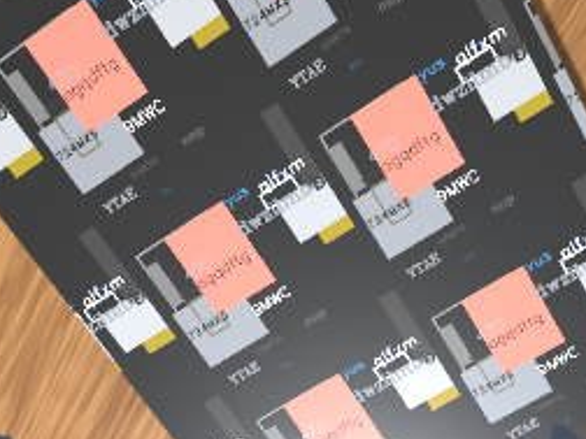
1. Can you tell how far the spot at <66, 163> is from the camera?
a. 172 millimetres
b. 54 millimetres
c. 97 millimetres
a.
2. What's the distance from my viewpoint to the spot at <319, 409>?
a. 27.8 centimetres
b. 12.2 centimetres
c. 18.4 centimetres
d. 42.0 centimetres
c.
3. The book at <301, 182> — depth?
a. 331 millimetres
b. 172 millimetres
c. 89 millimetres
b.
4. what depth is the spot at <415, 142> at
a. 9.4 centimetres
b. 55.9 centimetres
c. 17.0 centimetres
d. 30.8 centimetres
c.
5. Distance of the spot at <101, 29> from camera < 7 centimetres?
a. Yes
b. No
b.
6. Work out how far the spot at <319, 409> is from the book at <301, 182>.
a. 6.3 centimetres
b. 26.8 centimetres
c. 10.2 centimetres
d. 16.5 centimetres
a.
